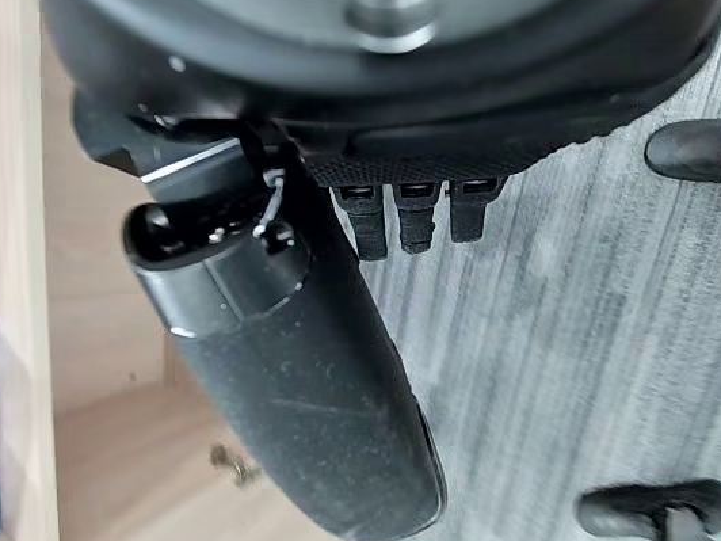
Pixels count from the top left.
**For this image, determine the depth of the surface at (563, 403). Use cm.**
57.8 centimeters

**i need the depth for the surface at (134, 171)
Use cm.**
6.5 centimeters

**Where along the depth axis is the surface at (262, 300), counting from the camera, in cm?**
6.0 centimeters

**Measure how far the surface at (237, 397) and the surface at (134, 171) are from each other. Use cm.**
3.9 centimeters

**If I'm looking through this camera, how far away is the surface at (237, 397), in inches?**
2.6 inches

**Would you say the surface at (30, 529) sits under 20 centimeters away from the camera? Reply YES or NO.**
NO

